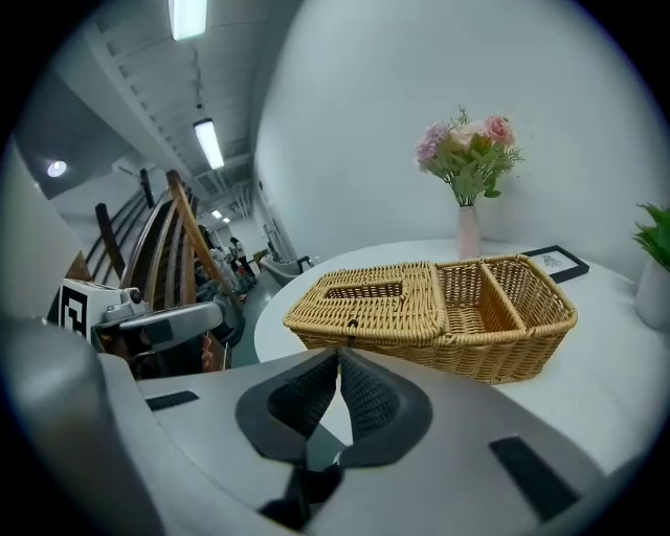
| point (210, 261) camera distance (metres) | 1.965 |
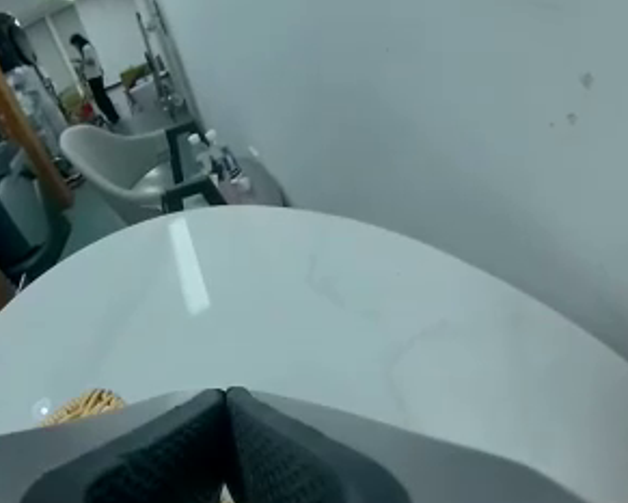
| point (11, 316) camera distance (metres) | 0.294 |
